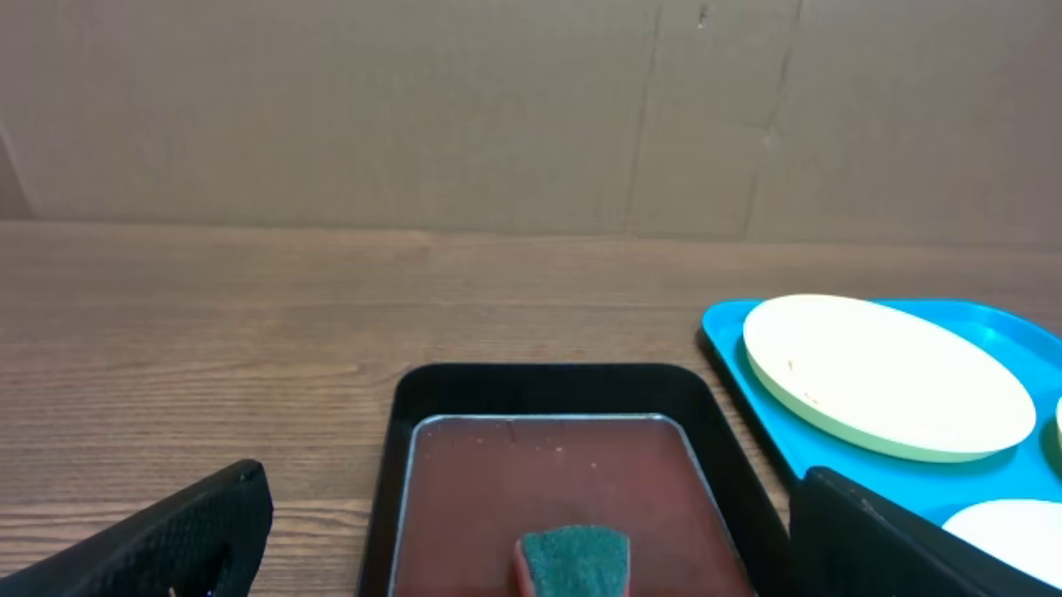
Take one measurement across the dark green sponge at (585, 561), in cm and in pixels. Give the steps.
True size ≈ 4.9 cm
Edge pixels: (518, 561), (629, 561)
Apparent size = 629 - 518 = 111 px
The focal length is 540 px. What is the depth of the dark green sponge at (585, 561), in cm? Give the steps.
Distance from the camera = focal length × true size / apparent size = 540 × 4.9 / 111 = 23.8 cm
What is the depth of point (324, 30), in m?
0.519
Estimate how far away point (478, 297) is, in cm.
49.2
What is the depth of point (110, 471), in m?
0.297
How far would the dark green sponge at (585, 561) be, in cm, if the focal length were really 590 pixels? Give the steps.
Distance from the camera = focal length × true size / apparent size = 590 × 4.9 / 111 = 26.0 cm
